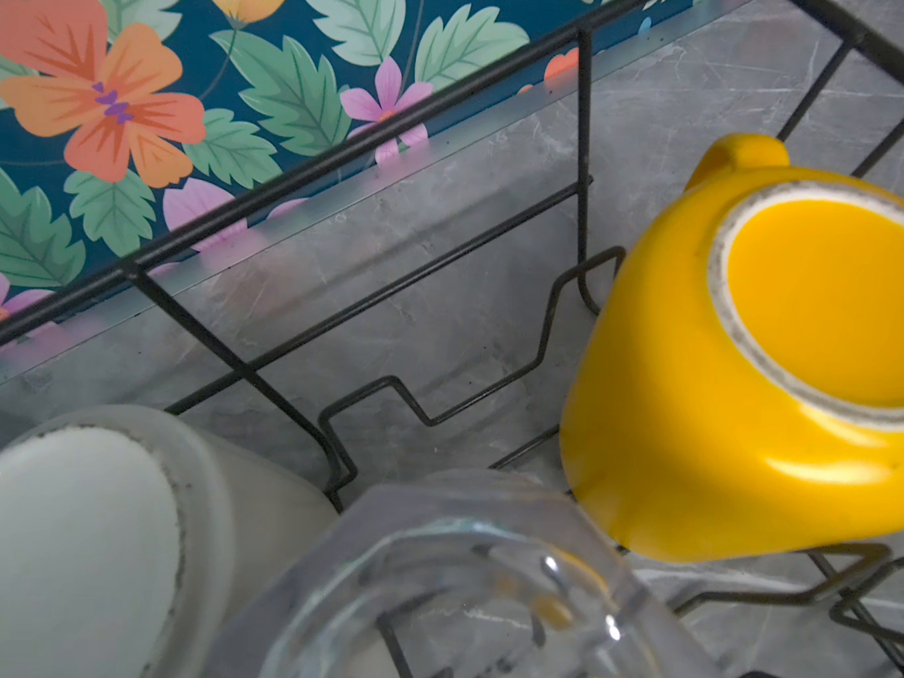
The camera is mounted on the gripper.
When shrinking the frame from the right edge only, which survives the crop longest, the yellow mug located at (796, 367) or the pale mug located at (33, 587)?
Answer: the pale mug
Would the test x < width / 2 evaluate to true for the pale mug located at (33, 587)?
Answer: yes
